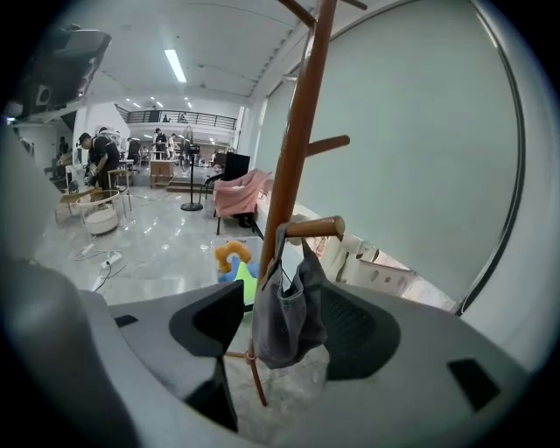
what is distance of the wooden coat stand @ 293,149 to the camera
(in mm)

150 mm.

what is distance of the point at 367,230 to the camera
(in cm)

73.9 cm.

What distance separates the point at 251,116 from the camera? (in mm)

2997 mm.

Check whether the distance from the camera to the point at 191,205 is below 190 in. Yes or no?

Yes.

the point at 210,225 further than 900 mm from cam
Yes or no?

Yes.

